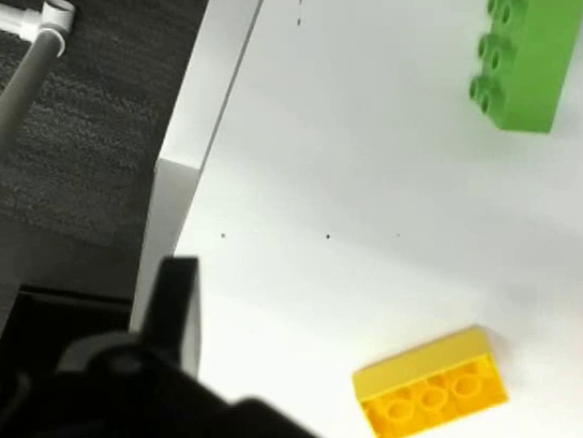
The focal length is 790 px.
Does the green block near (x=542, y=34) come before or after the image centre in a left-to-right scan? after
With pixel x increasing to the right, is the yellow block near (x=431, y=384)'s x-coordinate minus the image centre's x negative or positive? positive
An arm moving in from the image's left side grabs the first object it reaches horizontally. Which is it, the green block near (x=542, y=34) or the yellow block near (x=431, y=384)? the yellow block
